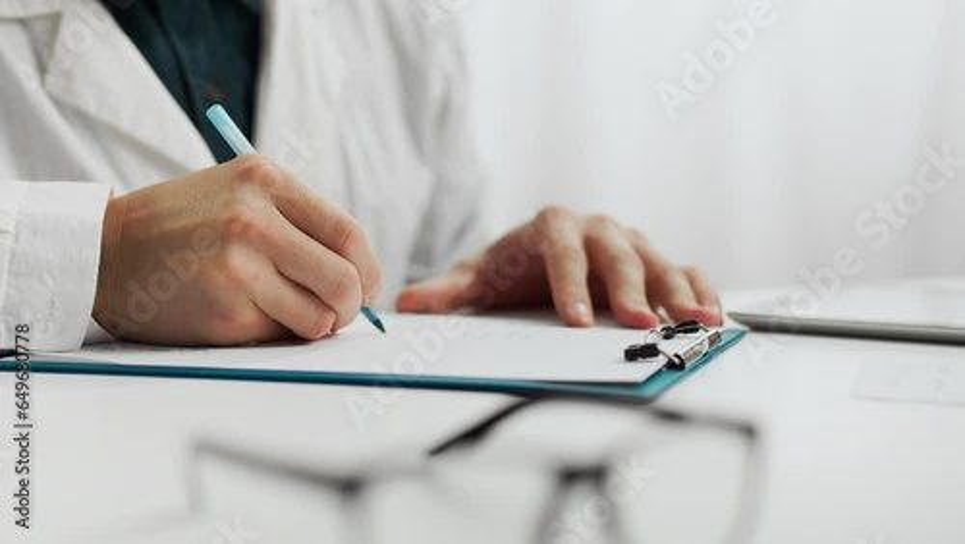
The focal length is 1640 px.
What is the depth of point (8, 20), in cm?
92.3
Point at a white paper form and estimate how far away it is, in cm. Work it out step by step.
Pixel: (423, 353)
Edges: (41, 359), (689, 336)
Apparent span = √((689 − 41)² + (359 − 336)²) = 648 px
Real span ≈ 28.2 cm
Depth = focal length × real span ÷ apparent span = 1640 × 28.2 ÷ 648 = 71.4 cm
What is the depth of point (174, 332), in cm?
73.5
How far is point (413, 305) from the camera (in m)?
0.888
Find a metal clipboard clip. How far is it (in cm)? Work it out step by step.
Pixel: (676, 355)
Edges: (624, 352), (720, 338)
Apparent span = √((720 − 624)² + (352 − 338)²) = 97 px
Real span ≈ 4.1 cm
Depth = focal length × real span ÷ apparent span = 1640 × 4.1 ÷ 97 = 69.3 cm
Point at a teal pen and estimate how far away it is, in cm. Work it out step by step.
Pixel: (249, 149)
Edges: (211, 107), (383, 332)
Apparent span = √((383 − 211)² + (332 − 107)²) = 283 px
Real span ≈ 13.8 cm
Depth = focal length × real span ÷ apparent span = 1640 × 13.8 ÷ 283 = 80.0 cm
